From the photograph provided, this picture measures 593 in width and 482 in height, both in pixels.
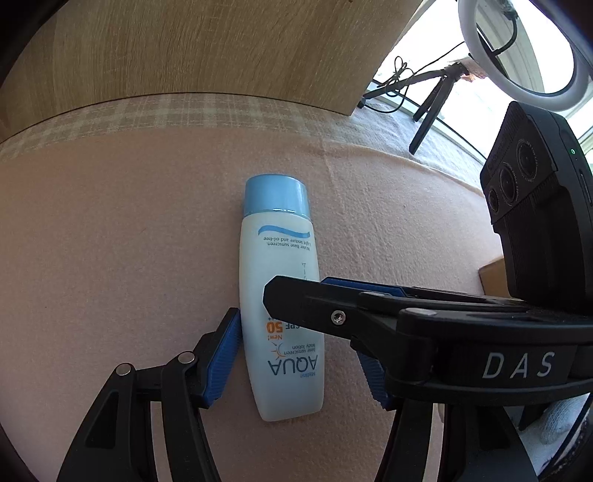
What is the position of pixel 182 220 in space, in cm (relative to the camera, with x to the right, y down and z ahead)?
(-6.9, -1.9, 12.2)

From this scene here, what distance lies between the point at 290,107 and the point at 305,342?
232mm

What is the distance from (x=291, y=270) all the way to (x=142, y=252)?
84mm

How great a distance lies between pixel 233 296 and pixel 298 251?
0.04 meters

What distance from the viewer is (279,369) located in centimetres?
9.3

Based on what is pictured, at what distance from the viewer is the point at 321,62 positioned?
0.19m

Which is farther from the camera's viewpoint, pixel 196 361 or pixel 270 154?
pixel 270 154

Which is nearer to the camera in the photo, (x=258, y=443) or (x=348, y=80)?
(x=258, y=443)

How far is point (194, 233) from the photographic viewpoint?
0.12m

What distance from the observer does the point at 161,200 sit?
0.12 metres

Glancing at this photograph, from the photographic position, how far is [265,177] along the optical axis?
12.7 cm

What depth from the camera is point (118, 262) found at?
0.10 metres

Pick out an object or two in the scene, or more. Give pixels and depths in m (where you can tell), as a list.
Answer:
- wooden panel (185, 48)
- pink blanket (111, 241): 0.098 m
- tripod (439, 98): 0.250 m
- white sunscreen bottle (281, 263): 0.110 m

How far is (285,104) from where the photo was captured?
0.705 feet

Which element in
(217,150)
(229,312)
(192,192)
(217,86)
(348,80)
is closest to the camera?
(229,312)

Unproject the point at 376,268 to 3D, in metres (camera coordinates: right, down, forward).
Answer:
(0.060, 0.012, 0.169)

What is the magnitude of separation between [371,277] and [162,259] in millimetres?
141

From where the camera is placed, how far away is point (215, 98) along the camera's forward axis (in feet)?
0.58
